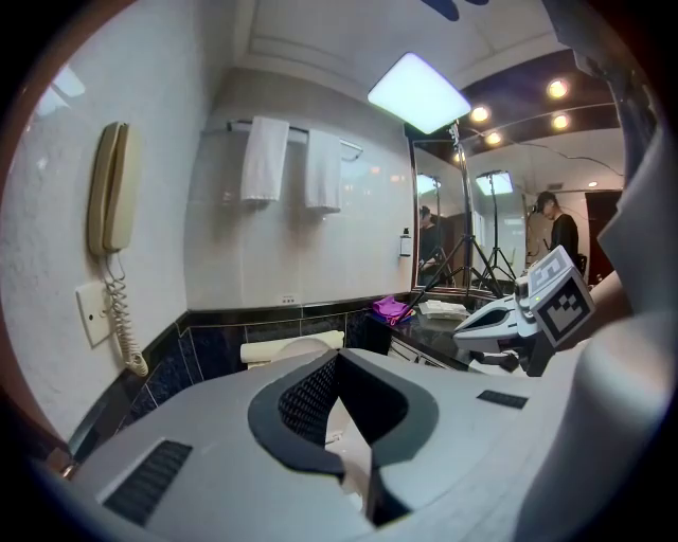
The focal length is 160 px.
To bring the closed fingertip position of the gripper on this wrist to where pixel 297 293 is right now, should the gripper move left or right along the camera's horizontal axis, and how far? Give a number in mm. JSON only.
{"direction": "left", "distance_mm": 172}

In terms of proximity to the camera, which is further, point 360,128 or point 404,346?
point 360,128

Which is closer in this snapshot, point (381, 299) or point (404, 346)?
point (404, 346)

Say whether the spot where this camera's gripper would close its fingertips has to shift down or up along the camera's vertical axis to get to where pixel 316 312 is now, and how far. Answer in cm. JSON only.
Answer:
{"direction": "down", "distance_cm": 14.6}

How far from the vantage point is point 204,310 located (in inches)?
19.80

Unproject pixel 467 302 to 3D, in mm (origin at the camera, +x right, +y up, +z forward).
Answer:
(802, -204, 803)

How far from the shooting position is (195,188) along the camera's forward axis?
447mm

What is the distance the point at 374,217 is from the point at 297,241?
0.425 m

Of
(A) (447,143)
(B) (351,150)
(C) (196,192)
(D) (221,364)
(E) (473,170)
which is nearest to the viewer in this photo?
(C) (196,192)

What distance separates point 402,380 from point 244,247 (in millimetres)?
634

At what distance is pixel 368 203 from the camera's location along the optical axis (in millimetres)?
779

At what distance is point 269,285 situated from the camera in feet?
1.999

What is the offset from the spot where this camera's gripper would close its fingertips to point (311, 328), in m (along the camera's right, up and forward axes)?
(-0.118, -0.222, 0.594)

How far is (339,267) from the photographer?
0.738 metres

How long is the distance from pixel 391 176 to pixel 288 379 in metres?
1.037

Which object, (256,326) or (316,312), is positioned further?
(316,312)

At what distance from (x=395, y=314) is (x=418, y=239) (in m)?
0.532

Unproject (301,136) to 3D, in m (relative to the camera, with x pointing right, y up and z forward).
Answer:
(-0.156, 0.602, 0.593)

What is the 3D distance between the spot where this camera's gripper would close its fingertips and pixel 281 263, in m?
0.565

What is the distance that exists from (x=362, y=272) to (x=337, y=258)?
159 mm

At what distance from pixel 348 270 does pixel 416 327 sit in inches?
16.45

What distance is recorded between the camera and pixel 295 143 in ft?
1.928

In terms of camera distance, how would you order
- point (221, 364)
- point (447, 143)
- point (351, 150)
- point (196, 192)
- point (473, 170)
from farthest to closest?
point (473, 170) → point (447, 143) → point (351, 150) → point (221, 364) → point (196, 192)

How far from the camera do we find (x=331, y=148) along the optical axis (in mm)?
579

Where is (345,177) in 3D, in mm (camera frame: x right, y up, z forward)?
(48, 445, 713)

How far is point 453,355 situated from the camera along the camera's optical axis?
425 millimetres

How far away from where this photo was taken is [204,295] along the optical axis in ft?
1.645
